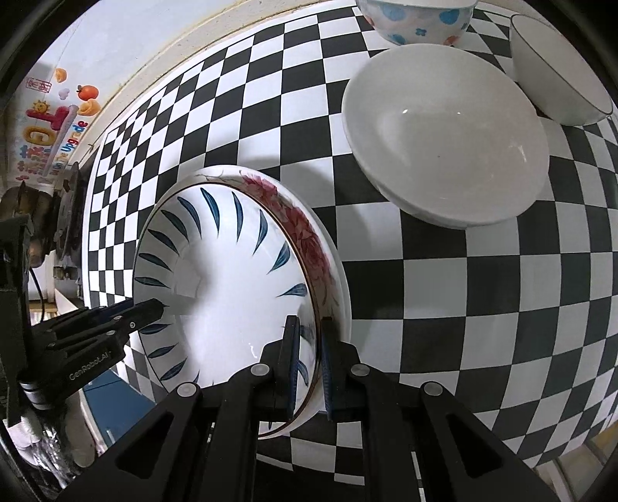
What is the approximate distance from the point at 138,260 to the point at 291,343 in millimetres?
160

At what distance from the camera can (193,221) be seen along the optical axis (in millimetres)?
164

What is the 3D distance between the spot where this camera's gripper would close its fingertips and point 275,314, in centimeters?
2.9

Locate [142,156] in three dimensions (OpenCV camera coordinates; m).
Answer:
(-0.234, -0.150, 0.255)

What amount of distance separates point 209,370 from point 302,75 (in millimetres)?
270

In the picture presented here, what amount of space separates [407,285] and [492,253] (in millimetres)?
63

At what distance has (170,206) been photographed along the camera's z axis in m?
0.16

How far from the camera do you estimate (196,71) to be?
227mm

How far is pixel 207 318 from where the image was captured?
0.17 meters

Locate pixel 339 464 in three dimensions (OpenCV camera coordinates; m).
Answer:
(0.028, 0.175, 0.148)

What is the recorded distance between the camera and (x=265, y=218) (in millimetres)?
141

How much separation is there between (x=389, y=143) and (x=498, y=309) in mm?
131

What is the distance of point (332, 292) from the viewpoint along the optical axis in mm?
118

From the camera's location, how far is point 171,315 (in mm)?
183

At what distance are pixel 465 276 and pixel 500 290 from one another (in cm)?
2.9

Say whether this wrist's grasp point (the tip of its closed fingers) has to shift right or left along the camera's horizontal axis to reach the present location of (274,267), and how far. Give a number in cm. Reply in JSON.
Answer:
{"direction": "left", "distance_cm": 2.1}

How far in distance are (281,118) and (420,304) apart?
7.00 inches

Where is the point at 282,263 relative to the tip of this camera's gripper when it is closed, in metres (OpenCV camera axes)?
(-0.016, -0.036, 0.014)

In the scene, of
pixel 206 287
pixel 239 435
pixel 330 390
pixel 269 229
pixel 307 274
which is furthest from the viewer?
pixel 206 287

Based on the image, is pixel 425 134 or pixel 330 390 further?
pixel 425 134

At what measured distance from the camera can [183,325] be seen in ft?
0.60

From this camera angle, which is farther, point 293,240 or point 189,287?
point 189,287

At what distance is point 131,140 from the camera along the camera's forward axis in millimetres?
278

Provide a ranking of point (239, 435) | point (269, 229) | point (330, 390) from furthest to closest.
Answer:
point (269, 229)
point (330, 390)
point (239, 435)

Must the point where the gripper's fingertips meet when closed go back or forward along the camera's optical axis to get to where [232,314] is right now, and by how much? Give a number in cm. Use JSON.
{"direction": "forward", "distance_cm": 3.6}

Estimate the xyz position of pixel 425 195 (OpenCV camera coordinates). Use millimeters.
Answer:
(76, -42, 134)

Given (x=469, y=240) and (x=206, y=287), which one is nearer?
(x=469, y=240)
